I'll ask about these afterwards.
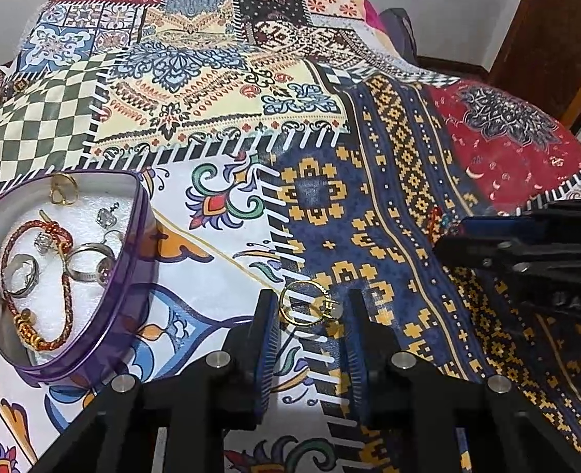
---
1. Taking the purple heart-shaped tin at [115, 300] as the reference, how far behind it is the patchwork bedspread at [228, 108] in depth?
Approx. 0.084 meters.
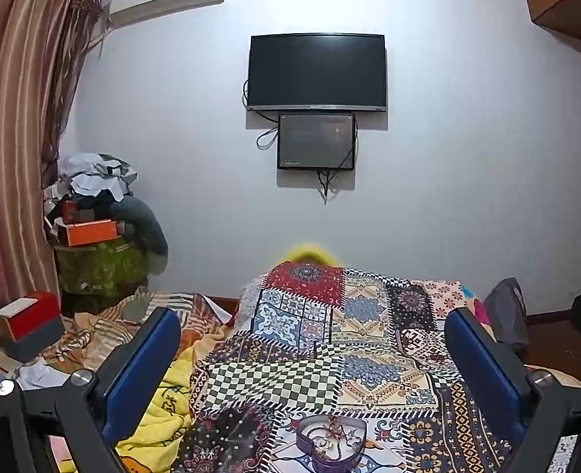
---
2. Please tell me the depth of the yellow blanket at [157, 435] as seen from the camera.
Approx. 0.456 meters.
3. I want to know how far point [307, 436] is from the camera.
Approx. 0.388 meters.
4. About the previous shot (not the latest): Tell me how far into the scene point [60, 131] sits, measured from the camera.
Approx. 0.173 meters.
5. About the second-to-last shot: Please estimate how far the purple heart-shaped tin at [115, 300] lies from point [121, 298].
Approx. 0.005 meters.
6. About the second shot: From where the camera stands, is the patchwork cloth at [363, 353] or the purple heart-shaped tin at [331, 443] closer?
The purple heart-shaped tin.
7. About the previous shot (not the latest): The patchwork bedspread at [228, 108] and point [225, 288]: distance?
Approx. 0.114 meters.
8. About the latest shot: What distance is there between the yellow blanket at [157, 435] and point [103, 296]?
Approx. 1.272 meters.
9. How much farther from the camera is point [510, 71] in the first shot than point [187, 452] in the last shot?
1.019 meters.
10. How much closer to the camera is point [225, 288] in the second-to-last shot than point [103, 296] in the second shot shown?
1.330 meters.
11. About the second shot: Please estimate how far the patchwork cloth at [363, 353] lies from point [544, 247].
Approx. 1.704 meters.
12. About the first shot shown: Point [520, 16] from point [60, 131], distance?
Approx. 2.257 meters.
